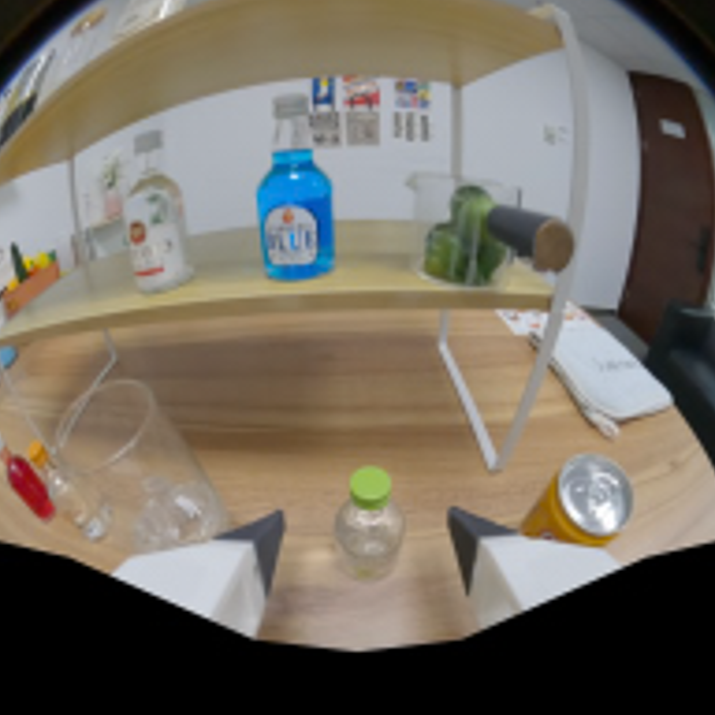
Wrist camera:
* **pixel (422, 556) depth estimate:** 0.188 metres
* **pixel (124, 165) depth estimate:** 0.952 metres
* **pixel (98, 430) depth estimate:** 0.128 metres
